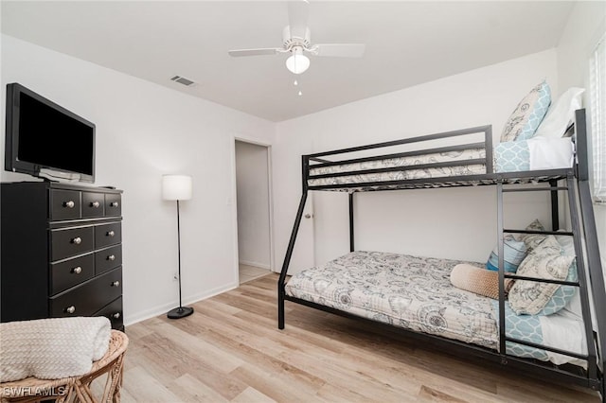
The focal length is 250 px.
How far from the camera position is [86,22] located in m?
1.84

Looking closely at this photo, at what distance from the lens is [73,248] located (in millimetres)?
1684

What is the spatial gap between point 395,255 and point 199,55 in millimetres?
2943

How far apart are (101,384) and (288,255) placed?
5.25ft

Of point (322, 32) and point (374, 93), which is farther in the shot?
point (374, 93)

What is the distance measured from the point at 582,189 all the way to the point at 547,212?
1.22 metres

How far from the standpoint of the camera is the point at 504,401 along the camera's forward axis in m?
1.46

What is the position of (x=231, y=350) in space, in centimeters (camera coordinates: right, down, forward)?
(-57, 120, 204)

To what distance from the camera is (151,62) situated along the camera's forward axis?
2393 mm

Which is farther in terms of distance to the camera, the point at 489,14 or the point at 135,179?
the point at 135,179

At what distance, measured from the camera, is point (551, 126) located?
160cm

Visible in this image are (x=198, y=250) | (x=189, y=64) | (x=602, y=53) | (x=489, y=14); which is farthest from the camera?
(x=198, y=250)

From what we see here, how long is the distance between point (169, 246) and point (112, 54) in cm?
194

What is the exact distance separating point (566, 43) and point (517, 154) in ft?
4.31

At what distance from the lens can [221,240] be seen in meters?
3.46

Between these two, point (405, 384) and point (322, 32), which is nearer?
point (405, 384)

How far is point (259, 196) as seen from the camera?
458 centimetres

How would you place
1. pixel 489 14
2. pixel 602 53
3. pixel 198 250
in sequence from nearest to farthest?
pixel 602 53 < pixel 489 14 < pixel 198 250

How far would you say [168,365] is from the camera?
187 cm

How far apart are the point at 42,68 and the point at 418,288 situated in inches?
139

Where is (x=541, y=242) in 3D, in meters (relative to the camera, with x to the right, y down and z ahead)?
(1.66, 0.29, 1.76)

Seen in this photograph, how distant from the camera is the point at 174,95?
9.80ft

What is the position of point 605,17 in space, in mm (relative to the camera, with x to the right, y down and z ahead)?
(1639, -997, 1375)
